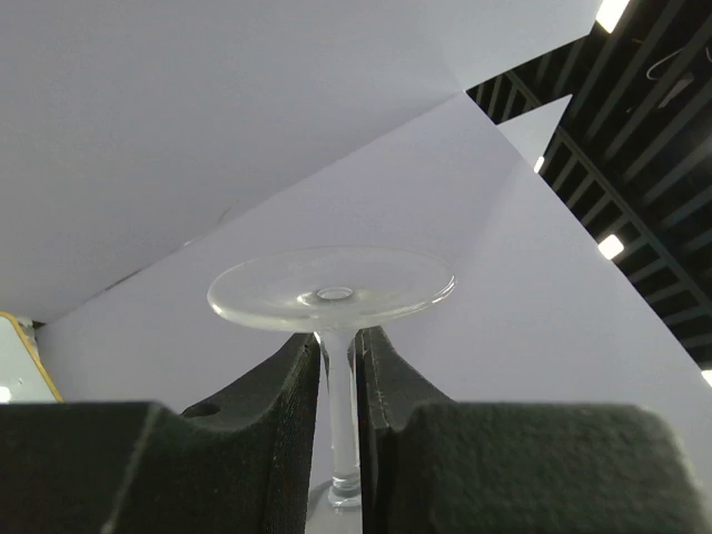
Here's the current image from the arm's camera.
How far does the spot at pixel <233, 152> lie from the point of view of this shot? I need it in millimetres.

699mm.

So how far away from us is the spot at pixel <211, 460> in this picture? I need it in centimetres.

4.6cm.

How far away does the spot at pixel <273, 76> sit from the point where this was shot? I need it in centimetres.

60.8cm.

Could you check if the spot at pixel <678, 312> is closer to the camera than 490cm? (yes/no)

Yes.

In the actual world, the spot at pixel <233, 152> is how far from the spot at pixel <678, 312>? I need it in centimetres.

263.1cm.

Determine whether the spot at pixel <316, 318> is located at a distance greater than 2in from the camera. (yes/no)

Yes.

